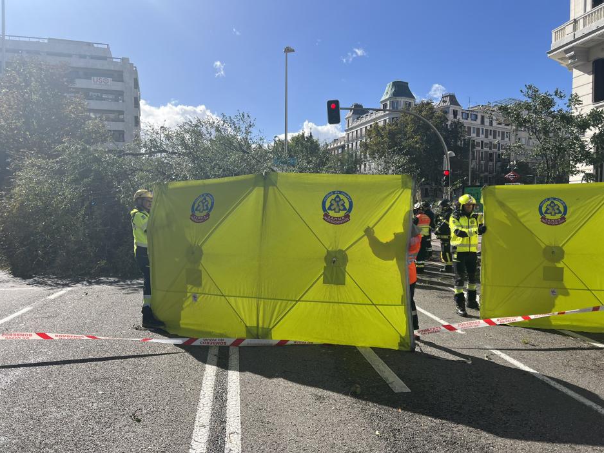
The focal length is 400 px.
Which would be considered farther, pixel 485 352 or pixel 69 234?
pixel 69 234

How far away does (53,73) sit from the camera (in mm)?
25362

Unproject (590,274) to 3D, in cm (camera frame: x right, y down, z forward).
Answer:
(416, 70, 582)

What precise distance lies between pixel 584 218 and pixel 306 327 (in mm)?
4398

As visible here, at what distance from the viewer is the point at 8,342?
531 cm

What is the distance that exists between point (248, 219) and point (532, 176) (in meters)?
21.1

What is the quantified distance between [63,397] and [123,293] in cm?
567

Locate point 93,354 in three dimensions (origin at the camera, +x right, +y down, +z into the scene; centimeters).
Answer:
(-252, 155, 488)

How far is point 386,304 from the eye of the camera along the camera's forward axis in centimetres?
468

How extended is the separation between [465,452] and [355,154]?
37.4m

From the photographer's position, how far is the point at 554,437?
3050mm

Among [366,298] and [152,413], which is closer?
[152,413]

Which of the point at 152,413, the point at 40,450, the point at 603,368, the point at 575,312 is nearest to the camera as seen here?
the point at 40,450

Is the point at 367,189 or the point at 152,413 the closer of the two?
the point at 152,413

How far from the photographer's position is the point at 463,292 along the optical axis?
22.7ft

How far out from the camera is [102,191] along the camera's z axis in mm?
13331

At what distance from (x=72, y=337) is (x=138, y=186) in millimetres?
8926

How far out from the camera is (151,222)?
5.90 metres

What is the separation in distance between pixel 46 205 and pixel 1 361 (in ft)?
31.8

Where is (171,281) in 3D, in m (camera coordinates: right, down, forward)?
(-1.84, 0.77, 5.67)

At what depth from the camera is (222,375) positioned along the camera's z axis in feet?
14.0

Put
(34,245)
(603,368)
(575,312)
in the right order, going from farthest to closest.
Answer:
(34,245) > (575,312) > (603,368)

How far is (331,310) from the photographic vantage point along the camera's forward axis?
4.84 meters
